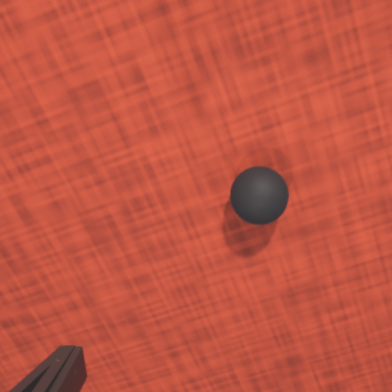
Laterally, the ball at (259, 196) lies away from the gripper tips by 1 centimetre right.
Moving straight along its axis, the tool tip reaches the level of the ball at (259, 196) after 12 centimetres.
